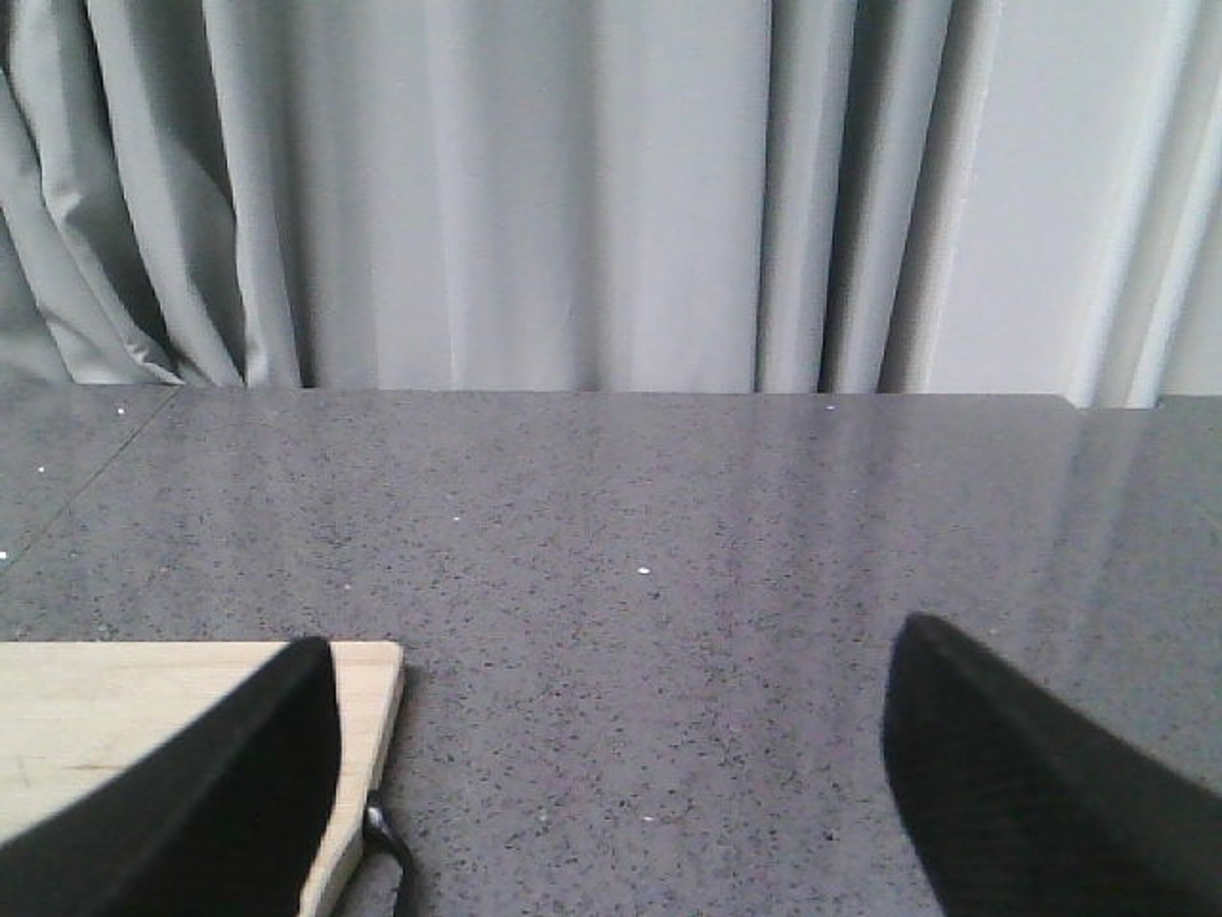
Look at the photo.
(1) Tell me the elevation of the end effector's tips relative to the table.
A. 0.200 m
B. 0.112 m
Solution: A.
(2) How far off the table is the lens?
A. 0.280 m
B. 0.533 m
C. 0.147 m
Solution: A.
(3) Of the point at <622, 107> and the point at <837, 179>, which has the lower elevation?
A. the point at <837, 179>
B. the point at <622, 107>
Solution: A.
